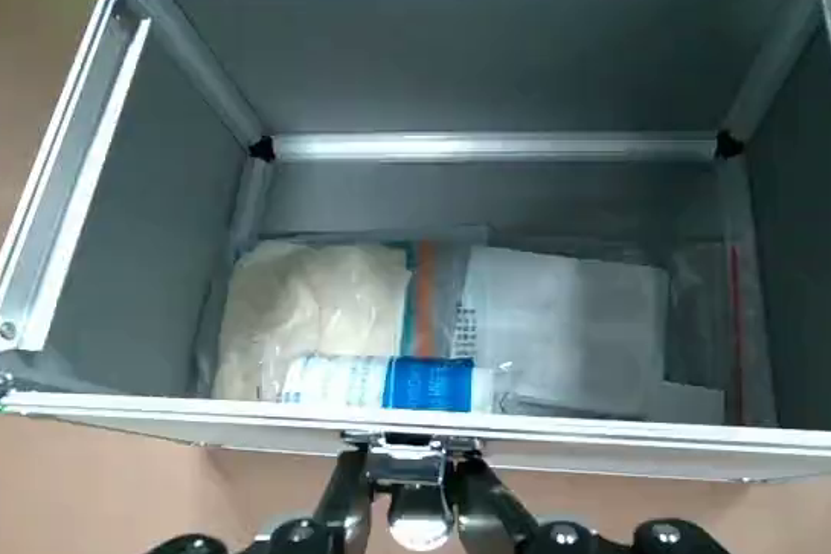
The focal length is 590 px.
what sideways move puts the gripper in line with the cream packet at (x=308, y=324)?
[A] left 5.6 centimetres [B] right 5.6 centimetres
A
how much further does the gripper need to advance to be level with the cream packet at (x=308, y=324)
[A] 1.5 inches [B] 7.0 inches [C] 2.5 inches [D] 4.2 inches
D
